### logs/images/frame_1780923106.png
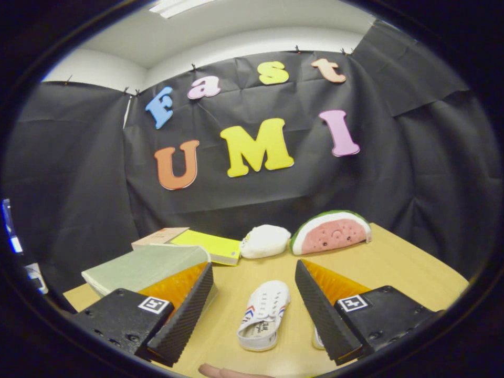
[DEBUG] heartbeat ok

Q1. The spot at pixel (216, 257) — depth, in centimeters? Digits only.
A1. 49.0

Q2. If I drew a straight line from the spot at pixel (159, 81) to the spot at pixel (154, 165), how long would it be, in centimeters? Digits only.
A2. 80.5

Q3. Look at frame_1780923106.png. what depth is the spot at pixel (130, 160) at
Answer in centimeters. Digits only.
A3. 88.8

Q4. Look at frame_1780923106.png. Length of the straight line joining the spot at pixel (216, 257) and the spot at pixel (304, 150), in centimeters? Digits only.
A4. 68.2

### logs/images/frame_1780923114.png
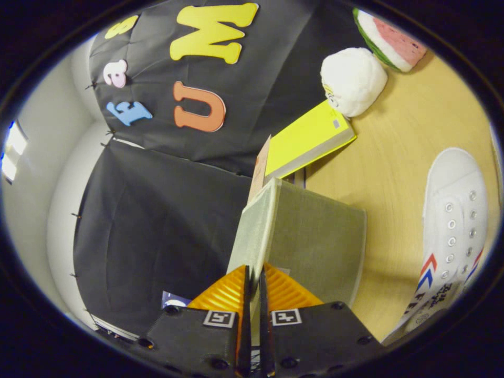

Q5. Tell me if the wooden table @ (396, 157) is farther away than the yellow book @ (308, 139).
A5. No.

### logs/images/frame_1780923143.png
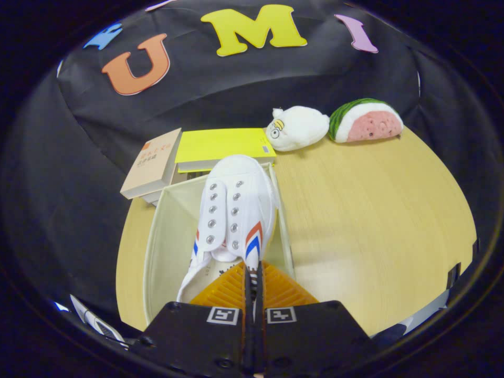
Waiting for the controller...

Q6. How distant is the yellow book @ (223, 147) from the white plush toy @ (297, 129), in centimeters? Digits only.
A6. 19.5

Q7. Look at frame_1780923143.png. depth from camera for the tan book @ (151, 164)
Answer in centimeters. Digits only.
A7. 37.5

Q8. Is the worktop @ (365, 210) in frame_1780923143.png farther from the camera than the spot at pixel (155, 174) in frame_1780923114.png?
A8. No.

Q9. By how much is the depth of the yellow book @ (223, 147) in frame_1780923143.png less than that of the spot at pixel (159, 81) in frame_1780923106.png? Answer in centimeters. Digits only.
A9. 48.0

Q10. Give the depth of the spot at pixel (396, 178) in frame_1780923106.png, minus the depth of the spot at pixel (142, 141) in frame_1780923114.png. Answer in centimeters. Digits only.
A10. -22.4

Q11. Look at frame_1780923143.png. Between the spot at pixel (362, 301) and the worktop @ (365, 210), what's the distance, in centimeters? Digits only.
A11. 22.3

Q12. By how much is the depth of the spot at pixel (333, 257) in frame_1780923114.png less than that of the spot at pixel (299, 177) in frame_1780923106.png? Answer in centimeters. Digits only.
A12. 64.8

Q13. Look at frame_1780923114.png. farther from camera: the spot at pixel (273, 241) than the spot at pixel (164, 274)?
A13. No.

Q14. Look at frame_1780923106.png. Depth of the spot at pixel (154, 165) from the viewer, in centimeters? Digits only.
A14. 90.7

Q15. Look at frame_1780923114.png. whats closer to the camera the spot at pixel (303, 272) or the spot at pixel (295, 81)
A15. spot at pixel (303, 272)

